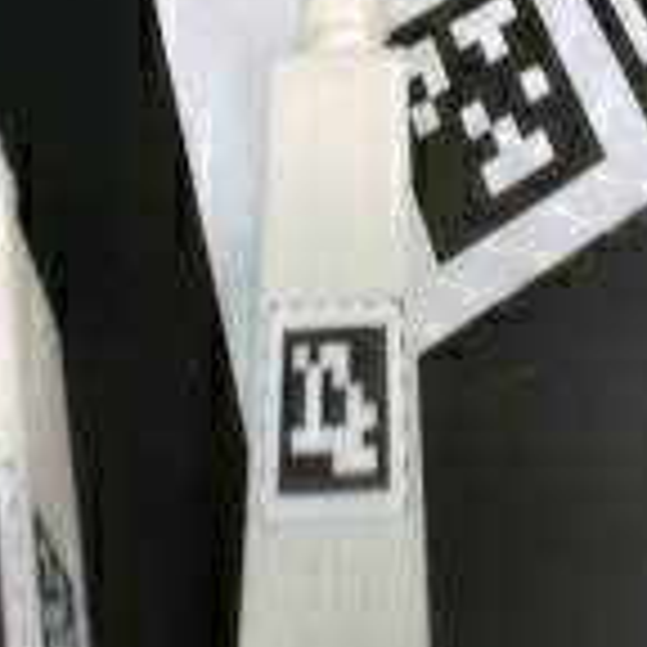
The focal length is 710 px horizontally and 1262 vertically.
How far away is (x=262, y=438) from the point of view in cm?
12.6

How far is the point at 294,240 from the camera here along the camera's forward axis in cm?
14.1

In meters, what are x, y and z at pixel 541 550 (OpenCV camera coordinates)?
(0.046, 0.027, 0.146)

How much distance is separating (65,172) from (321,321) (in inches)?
3.64

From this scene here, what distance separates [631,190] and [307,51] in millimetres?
83

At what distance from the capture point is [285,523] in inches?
4.73

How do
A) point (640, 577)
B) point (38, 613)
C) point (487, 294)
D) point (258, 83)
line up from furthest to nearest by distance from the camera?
point (258, 83), point (487, 294), point (640, 577), point (38, 613)

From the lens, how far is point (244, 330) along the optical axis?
17.0 centimetres

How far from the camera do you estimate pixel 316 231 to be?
0.463 ft

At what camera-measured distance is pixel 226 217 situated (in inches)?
7.19

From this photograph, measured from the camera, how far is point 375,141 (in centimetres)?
14.7

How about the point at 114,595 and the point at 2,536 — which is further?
the point at 114,595

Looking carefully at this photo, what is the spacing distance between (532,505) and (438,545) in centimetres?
2.1

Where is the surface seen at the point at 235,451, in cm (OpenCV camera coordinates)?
(-2.0, 1.6, 16.0)

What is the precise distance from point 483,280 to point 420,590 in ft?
0.220

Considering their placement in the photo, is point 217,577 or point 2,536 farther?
point 217,577

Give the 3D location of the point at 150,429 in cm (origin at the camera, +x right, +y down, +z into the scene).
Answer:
(-3.9, 1.4, 16.4)

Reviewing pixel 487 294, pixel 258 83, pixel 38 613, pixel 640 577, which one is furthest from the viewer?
pixel 258 83

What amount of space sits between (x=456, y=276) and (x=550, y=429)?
3.1 centimetres

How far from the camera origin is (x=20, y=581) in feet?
0.395

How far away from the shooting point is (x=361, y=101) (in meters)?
0.151

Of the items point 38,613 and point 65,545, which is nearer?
point 38,613

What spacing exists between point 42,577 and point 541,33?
147 mm
